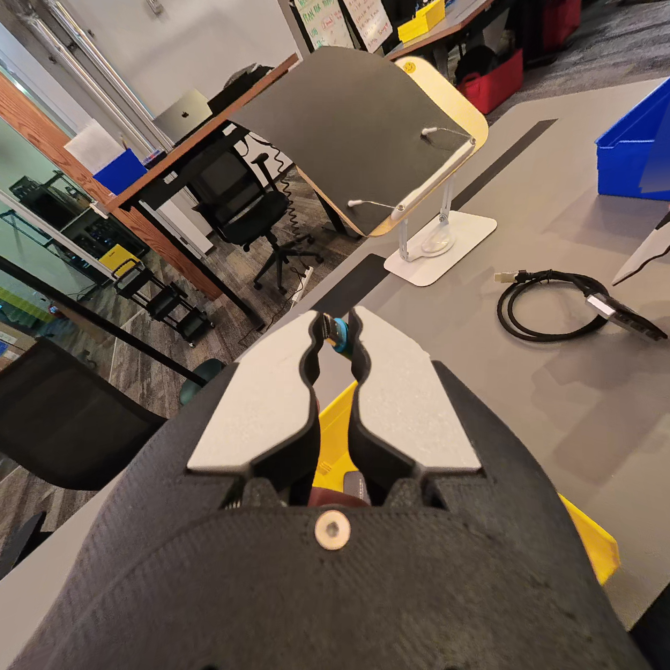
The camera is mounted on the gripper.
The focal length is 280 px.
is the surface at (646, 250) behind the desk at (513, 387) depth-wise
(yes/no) No.
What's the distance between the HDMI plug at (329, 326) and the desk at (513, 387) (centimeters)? About 38.5 centimeters.
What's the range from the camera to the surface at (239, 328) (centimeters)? About 227.2 centimeters.
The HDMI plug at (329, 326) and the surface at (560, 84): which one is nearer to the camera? The HDMI plug at (329, 326).
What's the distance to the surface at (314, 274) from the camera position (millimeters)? About 2179 millimeters.
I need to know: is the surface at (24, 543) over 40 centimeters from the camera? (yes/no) Yes.
